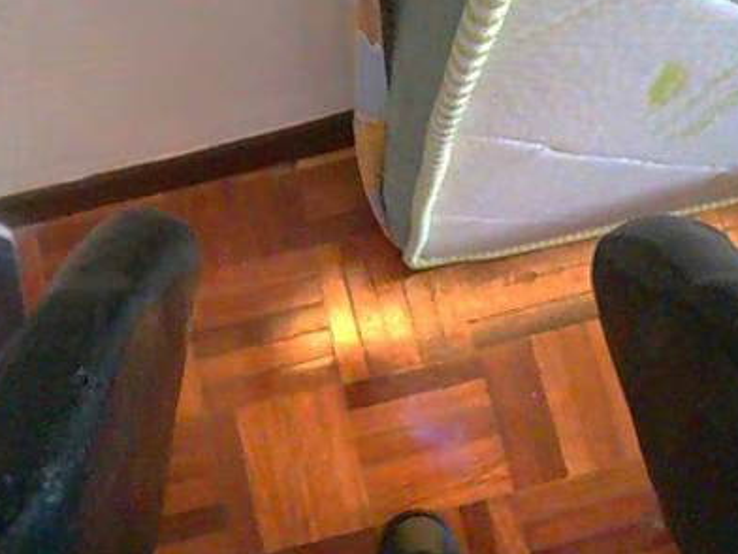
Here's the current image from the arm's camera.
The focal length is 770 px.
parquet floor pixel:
(x=360, y=419)
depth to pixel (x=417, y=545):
65.5 centimetres
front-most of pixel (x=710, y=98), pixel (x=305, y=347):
Pixel (x=710, y=98)
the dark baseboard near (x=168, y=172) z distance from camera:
64.7 centimetres
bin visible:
No
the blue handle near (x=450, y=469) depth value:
No blue handle visible
